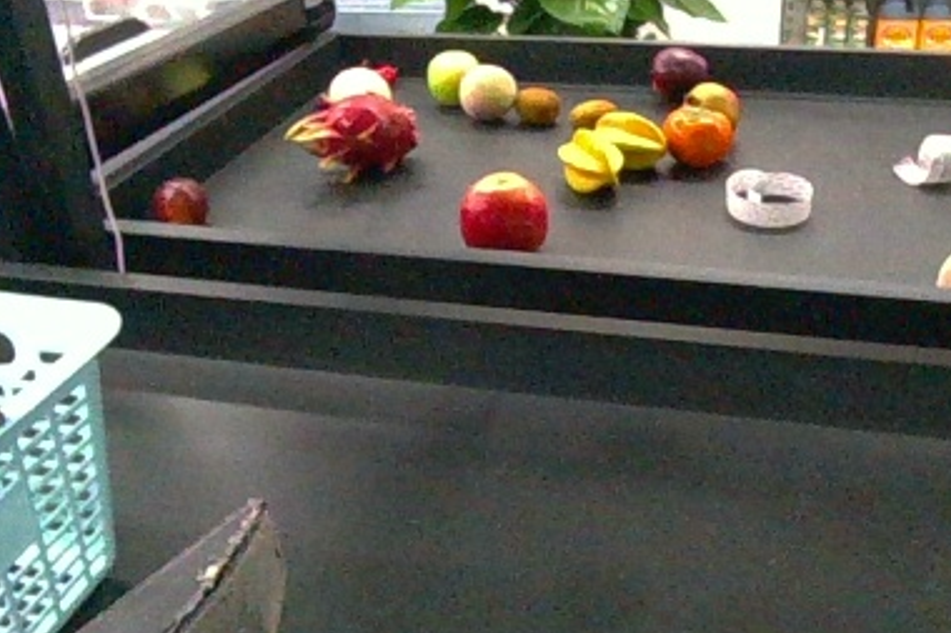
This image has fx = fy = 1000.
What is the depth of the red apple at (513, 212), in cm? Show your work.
Actual span ≈ 9.1 cm
Opposite edges: (461, 212), (546, 212)
Span in the image = 546 − 461 = 85 px
Depth = focal length × actual span / span in the image = 1000 × 9.1 / 85 = 107.1 cm
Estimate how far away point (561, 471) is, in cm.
77.0
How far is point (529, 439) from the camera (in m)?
0.803
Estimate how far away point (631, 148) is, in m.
1.257
